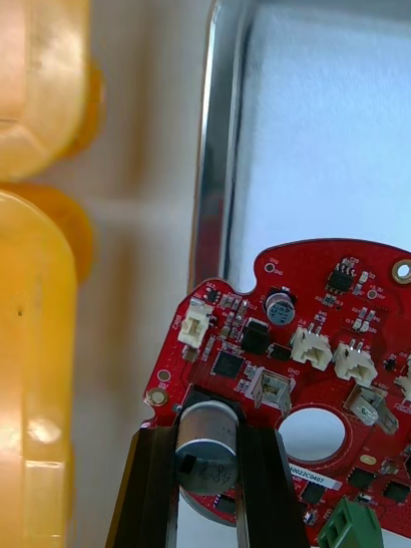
What's the distance between the surface at [371, 8] and the metal tray at pixel [213, 143] (millimetres)? A rough figure will do. Spell it out.
eighty-four millimetres
depth of the metal tray at pixel [213, 143]
[millimetres] A rough figure will do. Spell it out.
one hundred sixty millimetres
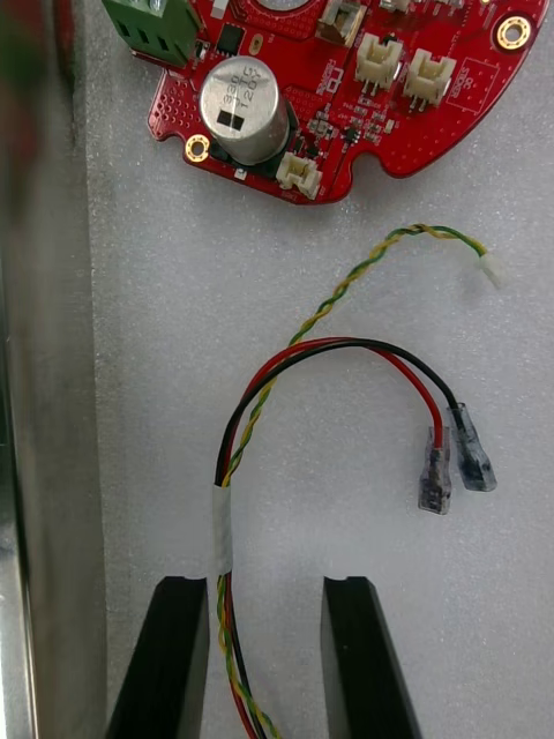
What's the distance between the circuit board at pixel [335, 94] and the tray wall at pixel [47, 404] (millimetres)? A rough figure will do. Spell it out.
ninety-three millimetres
depth of the circuit board at pixel [335, 94]
[millimetres] A rough figure will do. Spell it out.
ninety-six millimetres
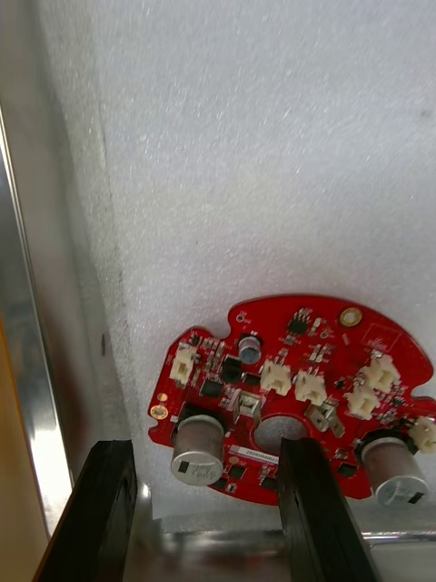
What's the distance between the round red circuit board at pixel [301, 364] and the foam-lined metal tray at pixel [37, 364] (millimetres)? A rough figure will do. Spell it out.
seventy-seven millimetres
depth of the round red circuit board at pixel [301, 364]
[millimetres] A rough figure will do. Spell it out.
one hundred nine millimetres
